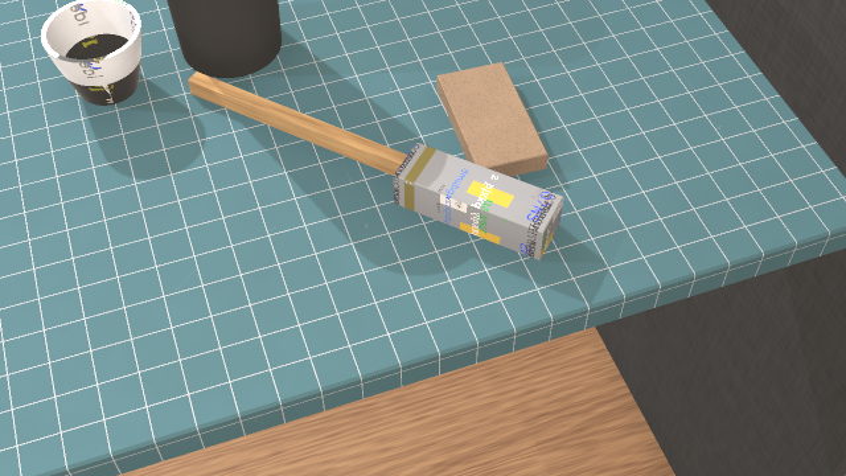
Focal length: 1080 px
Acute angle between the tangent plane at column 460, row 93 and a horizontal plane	0°
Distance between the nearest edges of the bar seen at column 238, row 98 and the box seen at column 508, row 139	44 mm
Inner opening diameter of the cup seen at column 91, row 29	69 mm
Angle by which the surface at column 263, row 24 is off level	88°
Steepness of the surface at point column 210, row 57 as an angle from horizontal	88°
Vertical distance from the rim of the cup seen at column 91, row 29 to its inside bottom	53 mm
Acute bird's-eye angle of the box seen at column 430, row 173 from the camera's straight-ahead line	63°
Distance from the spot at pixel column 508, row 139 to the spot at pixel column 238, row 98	218 mm
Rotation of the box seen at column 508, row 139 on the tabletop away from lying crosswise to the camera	74°
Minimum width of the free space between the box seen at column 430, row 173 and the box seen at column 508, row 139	8 mm
